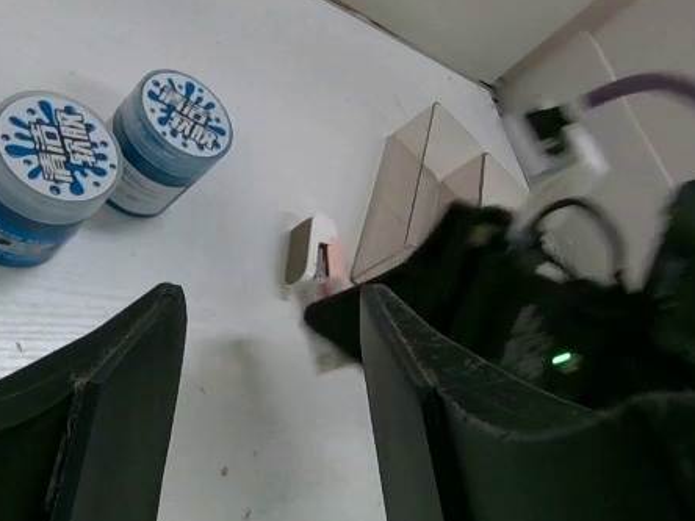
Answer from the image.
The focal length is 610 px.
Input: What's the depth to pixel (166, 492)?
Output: about 31 centimeters
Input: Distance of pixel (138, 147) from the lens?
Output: about 33 centimeters
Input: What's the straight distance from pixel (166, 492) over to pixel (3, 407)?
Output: about 27 centimeters
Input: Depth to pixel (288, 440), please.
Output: about 39 centimeters
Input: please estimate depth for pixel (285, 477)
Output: about 37 centimeters
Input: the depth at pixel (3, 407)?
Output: about 7 centimeters
